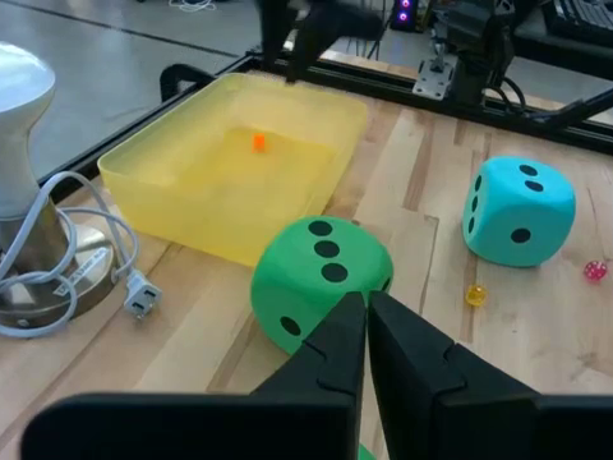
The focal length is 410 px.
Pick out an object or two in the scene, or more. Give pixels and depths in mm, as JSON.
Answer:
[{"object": "teal die", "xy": [517, 210], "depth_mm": 347}]

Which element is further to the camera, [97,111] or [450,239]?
[97,111]

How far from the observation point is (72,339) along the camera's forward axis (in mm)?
297

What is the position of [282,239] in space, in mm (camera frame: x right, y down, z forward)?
(-15, 6, 277)

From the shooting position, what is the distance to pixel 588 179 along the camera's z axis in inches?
21.02

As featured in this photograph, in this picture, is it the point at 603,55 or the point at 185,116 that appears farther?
the point at 603,55

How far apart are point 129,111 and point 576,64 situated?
2.265 metres

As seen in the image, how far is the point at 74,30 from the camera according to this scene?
3375mm

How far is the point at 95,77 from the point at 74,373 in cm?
296.3

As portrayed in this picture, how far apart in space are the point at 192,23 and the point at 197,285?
158.51 inches

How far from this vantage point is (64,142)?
2140mm

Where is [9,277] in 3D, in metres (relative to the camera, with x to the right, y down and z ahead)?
(-0.204, 0.033, 0.294)

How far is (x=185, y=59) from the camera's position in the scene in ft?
10.254

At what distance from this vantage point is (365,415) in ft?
0.882

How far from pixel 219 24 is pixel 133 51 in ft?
3.247

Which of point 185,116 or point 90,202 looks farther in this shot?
point 185,116

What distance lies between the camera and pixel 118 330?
0.305 meters

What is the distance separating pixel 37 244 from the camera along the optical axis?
0.963ft
